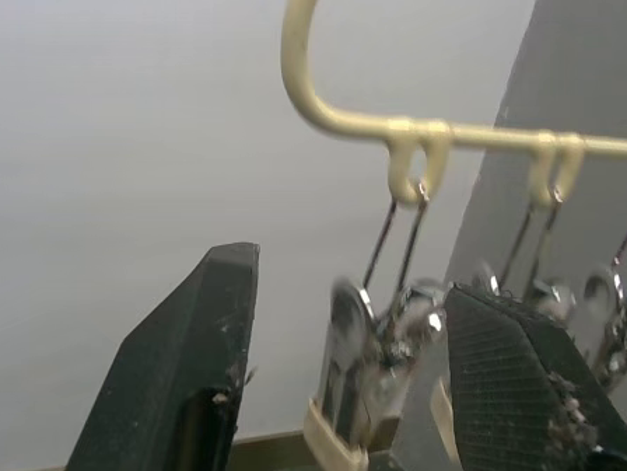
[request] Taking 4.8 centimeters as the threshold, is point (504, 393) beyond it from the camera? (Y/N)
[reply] Y
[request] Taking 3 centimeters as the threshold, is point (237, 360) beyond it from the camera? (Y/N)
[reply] Y
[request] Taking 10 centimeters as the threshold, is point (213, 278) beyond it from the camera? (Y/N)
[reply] N
